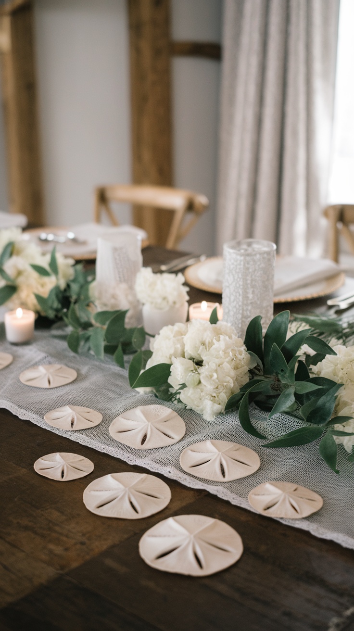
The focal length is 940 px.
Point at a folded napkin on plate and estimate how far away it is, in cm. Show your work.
Position in the image: (301, 272)
Edge pixels: (274, 279), (337, 265)
Span in the image = √((337 - 274)² + (279 - 265)²) = 65 px
Physical span ≈ 13.3 cm
Depth = focal length · physical span / span in the image = 940 · 13.3 / 65 = 192.3 cm
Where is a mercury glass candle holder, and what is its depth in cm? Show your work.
Position in the image: (248, 283)
Edge pixels: (243, 338), (252, 238)
Span in the image = √((252 - 243)² + (338 - 238)²) = 100 px
Physical span ≈ 15.7 cm
Depth = focal length · physical span / span in the image = 940 · 15.7 / 100 = 147.6 cm
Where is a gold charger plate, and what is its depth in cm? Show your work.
Position in the image: (306, 295)
Edge pixels: (185, 276), (339, 287)
Span in the image = √((339 - 185)² + (287 - 276)²) = 154 px
Physical span ≈ 31.3 cm
Depth = focal length · physical span / span in the image = 940 · 31.3 / 154 = 191.1 cm
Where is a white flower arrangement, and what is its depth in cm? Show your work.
Position in the image: (202, 364)
Edge pixels: (165, 326), (231, 394)
Span in the image = √((231 - 165)² + (394 - 326)²) = 95 px
Physical span ≈ 13.7 cm
Depth = focal length · physical span / span in the image = 940 · 13.7 / 95 = 135.6 cm
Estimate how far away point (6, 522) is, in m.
1.198
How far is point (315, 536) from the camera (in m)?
1.175
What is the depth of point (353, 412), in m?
1.288
